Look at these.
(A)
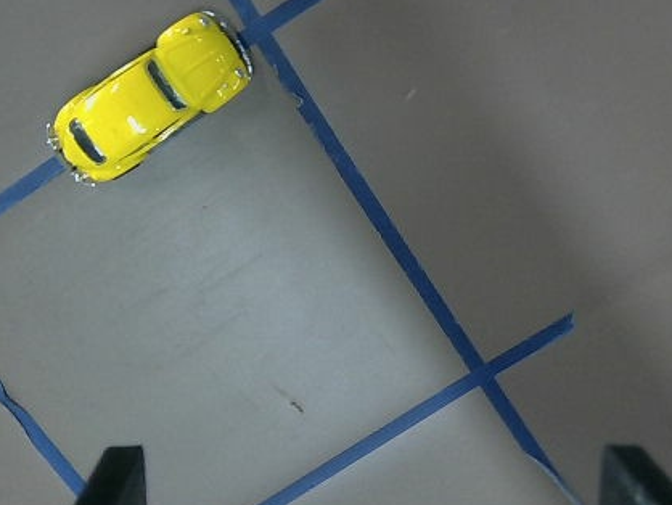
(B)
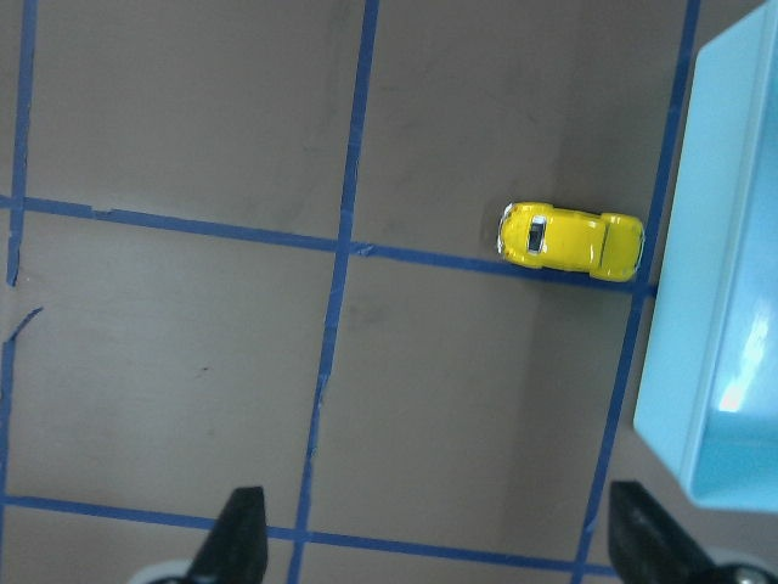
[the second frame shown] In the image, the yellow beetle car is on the right.
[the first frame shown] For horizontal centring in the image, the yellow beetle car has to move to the right.
